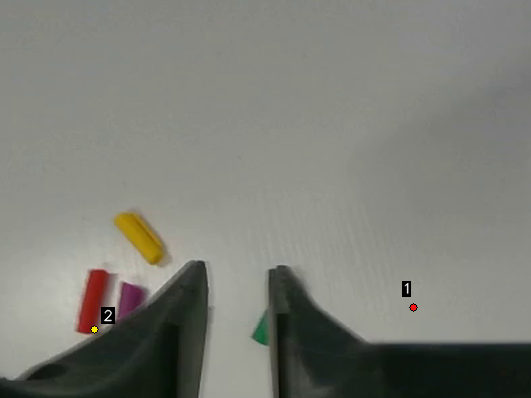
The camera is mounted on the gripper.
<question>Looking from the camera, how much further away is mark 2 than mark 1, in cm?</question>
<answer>4.7</answer>
